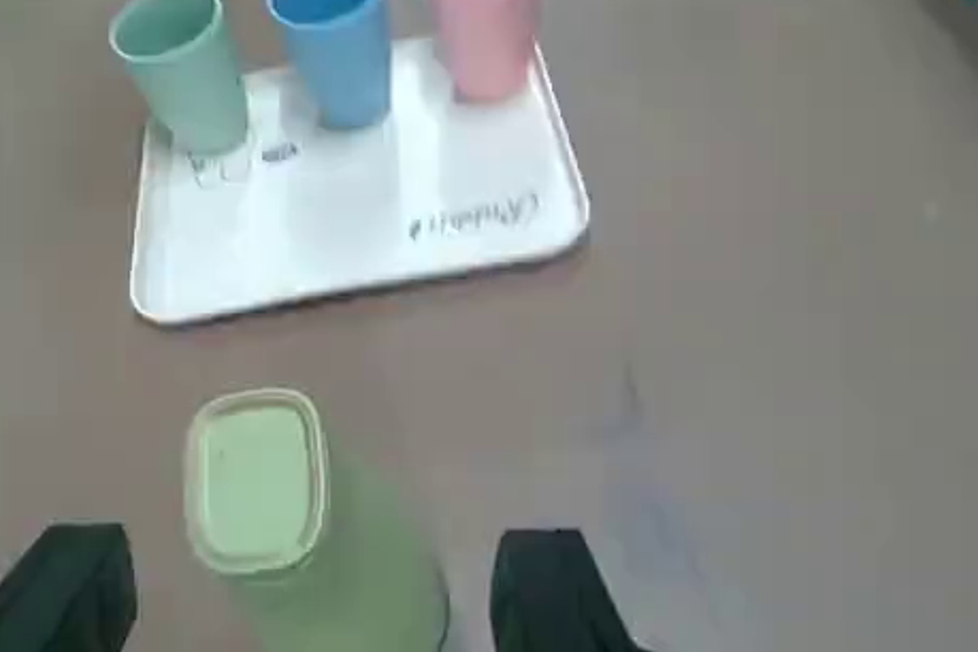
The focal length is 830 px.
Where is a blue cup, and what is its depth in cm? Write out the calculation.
Location: (329, 1)
Endpoints: (285, 45), (389, 36)
Span in pixels = sqrt((389 - 285)**2 + (45 - 36)**2) = 104 px
Real span ~ 7.0 cm
Distance from the camera = focal length * real span / span in pixels = 830 * 7.0 / 104 = 55.9 cm
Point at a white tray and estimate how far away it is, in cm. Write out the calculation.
Location: (314, 214)
Endpoints: (137, 210), (565, 134)
Span in pixels = sqrt((565 - 137)**2 + (210 - 134)**2) = 435 px
Real span ~ 30.9 cm
Distance from the camera = focal length * real span / span in pixels = 830 * 30.9 / 435 = 59.0 cm
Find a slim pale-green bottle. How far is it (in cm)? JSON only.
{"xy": [329, 567], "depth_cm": 22.4}
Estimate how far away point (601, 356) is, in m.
0.47
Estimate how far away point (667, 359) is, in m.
0.46
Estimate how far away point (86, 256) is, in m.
0.59
